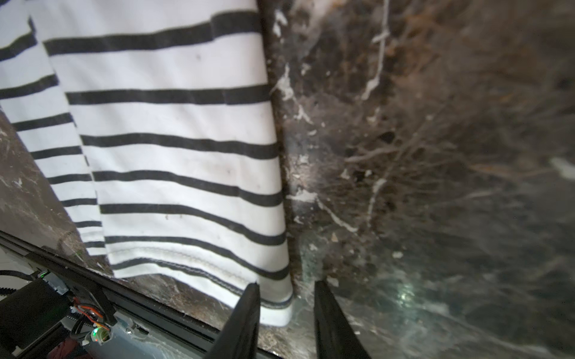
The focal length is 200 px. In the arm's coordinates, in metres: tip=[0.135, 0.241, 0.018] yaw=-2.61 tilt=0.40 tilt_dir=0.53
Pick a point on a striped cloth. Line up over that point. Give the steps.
Striped cloth: at (136, 107)
Going straight down, the gripper lands at: (292, 282)
Error right in the image ≈ -0.066 m
Error up in the image ≈ 0.075 m
Image right, in the arm's axes = (cos(yaw), sin(yaw)) = (cos(-2.61), sin(-2.61)) = (-0.862, -0.507)
Image up, in the arm's axes = (-sin(yaw), cos(yaw)) = (0.507, -0.862)
Move = error right × image right + error up × image up = -0.066 × (-0.862, -0.507) + 0.075 × (0.507, -0.862) = (0.095, -0.031) m
Target = tip + move = (0.135, 0.241) + (0.095, -0.031) = (0.230, 0.210) m
Distance to move = √(0.095² + (-0.031)²) = 0.100 m
Lined up before the move (within 0.02 m)? 0.100 ≥ 0.02, so no
